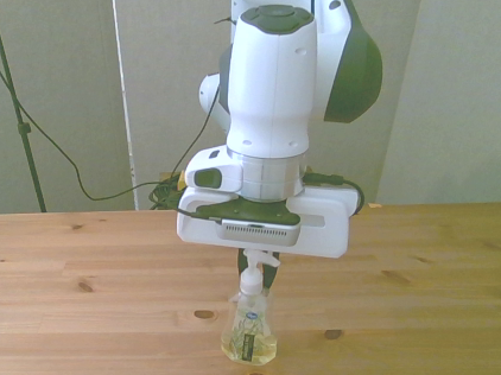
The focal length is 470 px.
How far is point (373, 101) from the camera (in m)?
0.521
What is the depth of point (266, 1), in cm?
64.8
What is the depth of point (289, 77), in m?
0.428
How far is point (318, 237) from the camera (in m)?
0.524
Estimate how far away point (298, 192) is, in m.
0.508
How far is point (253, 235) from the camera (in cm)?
54.3
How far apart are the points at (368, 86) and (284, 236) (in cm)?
18.4
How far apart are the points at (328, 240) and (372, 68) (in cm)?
18.8
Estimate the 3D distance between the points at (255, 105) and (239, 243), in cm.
17.2
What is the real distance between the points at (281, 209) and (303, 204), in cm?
2.4
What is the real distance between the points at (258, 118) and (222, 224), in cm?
14.0
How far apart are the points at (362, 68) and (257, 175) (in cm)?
16.2
